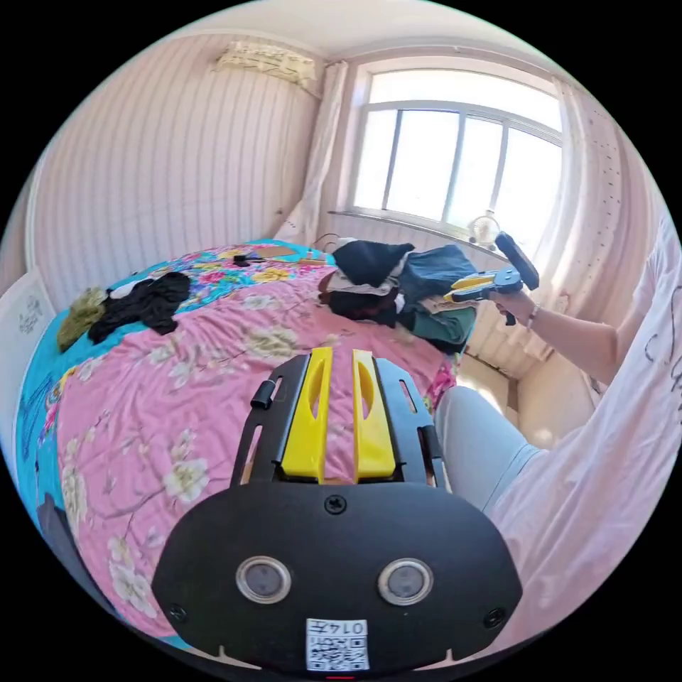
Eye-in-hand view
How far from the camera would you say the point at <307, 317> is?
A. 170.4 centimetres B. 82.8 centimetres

B. 82.8 centimetres

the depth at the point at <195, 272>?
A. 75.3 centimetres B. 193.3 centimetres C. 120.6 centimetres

C. 120.6 centimetres

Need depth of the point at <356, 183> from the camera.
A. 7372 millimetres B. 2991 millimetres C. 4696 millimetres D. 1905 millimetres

D. 1905 millimetres

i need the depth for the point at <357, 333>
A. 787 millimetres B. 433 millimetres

A. 787 millimetres

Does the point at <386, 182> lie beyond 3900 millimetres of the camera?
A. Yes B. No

B. No

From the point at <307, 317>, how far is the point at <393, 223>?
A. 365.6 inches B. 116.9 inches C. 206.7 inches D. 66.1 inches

D. 66.1 inches

